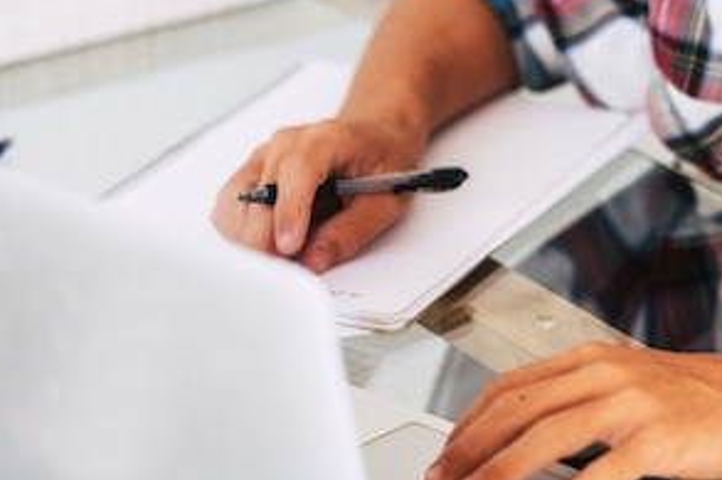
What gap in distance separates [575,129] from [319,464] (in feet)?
2.49

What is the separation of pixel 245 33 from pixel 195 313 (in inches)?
44.8

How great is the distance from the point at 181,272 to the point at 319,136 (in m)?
0.62

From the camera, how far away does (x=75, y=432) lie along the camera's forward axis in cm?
93

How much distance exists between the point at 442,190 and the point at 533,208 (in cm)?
7

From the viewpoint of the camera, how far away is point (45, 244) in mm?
869

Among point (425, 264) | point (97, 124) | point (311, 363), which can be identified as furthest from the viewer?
point (97, 124)

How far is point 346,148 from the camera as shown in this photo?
1.44 metres

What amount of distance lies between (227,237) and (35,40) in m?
0.59

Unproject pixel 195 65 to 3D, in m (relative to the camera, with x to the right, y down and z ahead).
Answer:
(-0.15, -0.16, 1.86)

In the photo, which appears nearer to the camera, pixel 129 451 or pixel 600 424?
pixel 129 451

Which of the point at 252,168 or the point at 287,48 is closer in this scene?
the point at 252,168

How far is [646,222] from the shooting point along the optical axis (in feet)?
4.75

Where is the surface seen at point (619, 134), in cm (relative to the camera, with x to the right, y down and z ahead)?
(20, -8, 153)

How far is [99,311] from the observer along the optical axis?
0.87 metres

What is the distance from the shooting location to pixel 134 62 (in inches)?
74.6

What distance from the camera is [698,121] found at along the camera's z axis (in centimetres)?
160

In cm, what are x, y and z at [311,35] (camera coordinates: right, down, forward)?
(-5, -19, 188)

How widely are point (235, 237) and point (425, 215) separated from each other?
5.5 inches

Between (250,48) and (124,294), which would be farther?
(250,48)

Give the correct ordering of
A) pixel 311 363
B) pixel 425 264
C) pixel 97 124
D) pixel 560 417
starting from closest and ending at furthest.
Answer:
pixel 311 363 < pixel 560 417 < pixel 425 264 < pixel 97 124

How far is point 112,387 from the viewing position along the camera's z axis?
89 cm

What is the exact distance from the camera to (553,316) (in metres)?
1.33
